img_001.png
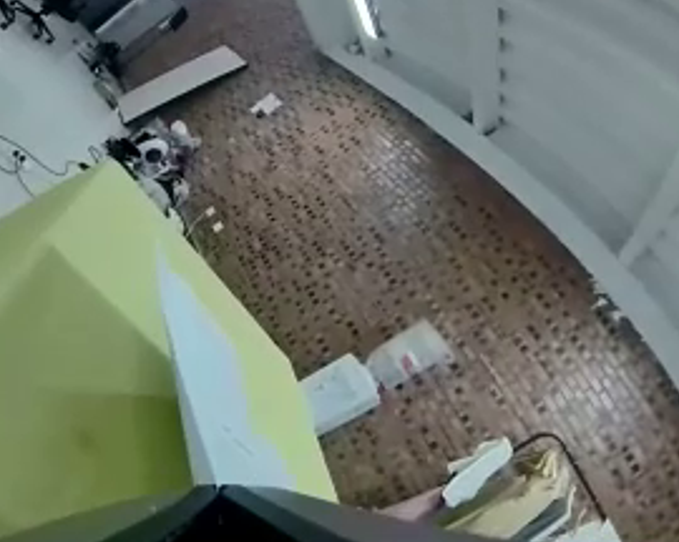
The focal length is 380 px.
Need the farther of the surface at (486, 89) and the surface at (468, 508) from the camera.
The surface at (486, 89).

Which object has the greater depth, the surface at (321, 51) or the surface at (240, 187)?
The surface at (321, 51).

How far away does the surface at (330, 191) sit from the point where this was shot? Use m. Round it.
About 3.4 m.

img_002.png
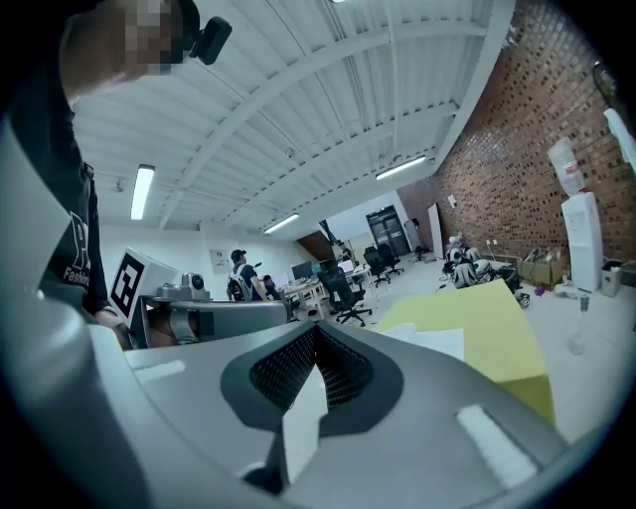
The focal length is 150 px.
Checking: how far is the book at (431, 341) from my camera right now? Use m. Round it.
About 0.4 m.

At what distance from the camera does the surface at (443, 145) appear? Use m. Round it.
About 2.4 m.

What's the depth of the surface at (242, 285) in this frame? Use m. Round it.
About 1.8 m.

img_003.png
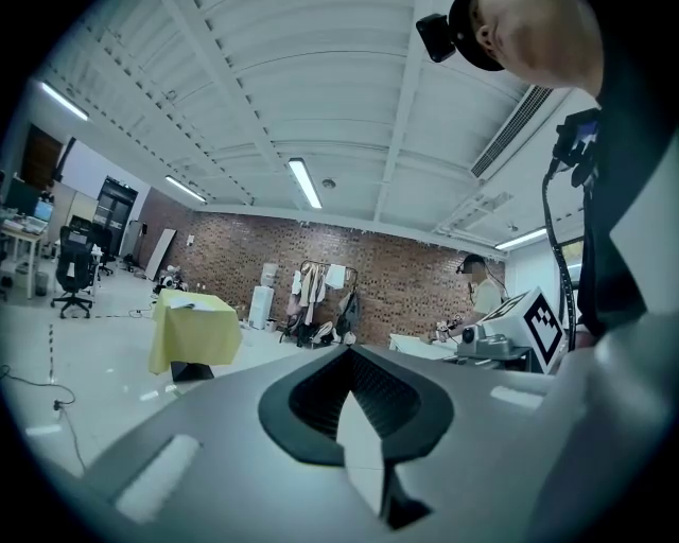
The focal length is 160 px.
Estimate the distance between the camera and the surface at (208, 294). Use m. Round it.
About 3.4 m.

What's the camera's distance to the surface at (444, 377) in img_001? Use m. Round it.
About 2.5 m.

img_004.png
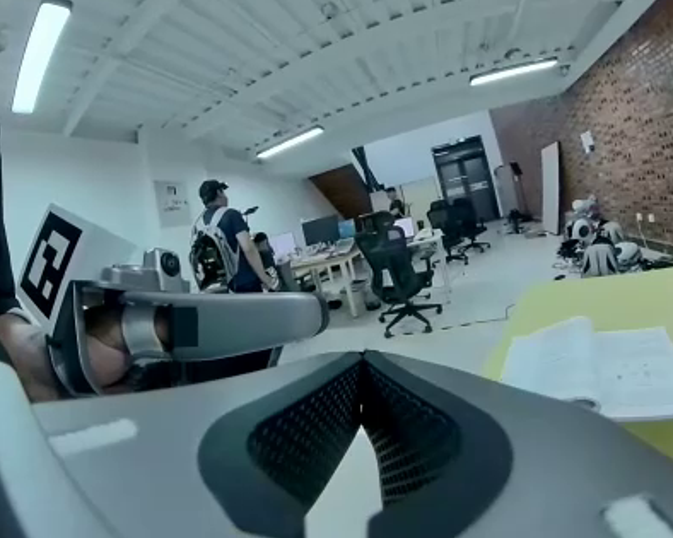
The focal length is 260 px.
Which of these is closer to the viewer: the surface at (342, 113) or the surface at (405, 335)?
The surface at (405, 335).

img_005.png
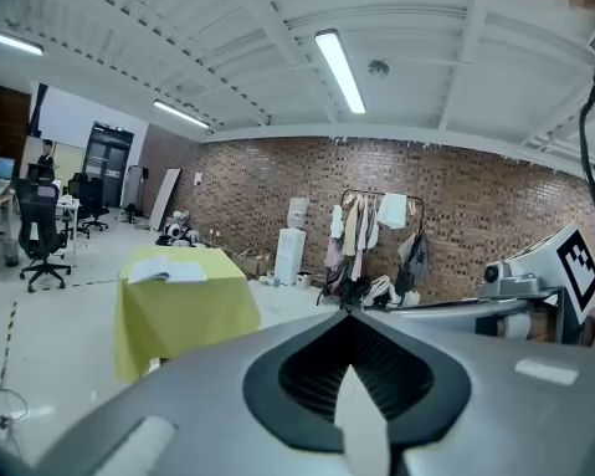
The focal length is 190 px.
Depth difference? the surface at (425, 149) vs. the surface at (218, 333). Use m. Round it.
About 1.1 m.

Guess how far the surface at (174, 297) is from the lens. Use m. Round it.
About 0.8 m.

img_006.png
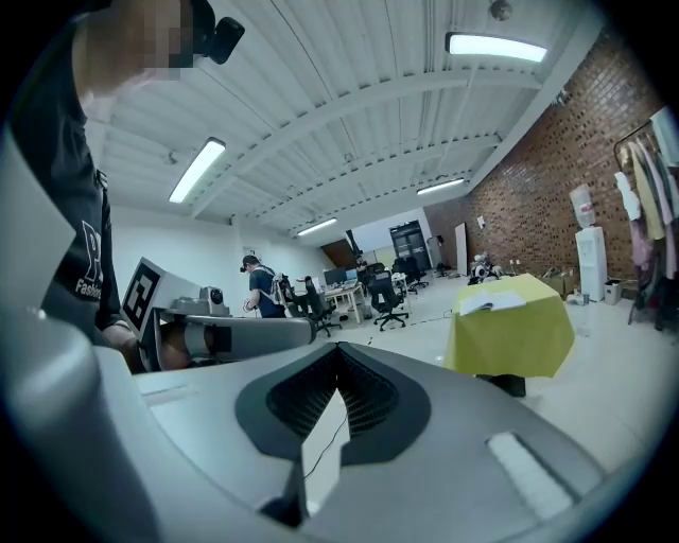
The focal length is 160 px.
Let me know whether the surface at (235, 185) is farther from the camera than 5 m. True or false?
False.

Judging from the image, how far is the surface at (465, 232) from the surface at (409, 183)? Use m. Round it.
About 2.8 m.

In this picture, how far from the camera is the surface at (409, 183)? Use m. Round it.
About 3.8 m.

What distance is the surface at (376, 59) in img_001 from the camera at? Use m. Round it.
About 4.1 m.

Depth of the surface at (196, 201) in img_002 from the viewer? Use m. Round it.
About 2.4 m.

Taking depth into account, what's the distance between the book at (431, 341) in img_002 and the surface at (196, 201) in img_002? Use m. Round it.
About 3.6 m.

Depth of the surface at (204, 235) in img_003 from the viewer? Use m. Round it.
About 3.7 m.

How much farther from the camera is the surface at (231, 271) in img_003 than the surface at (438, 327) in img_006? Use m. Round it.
1.3 m.

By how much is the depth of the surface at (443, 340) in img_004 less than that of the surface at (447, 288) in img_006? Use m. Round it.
1.9 m.

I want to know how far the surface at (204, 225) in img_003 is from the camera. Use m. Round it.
About 3.7 m.

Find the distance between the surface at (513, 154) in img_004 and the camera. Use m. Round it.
About 4.7 m.

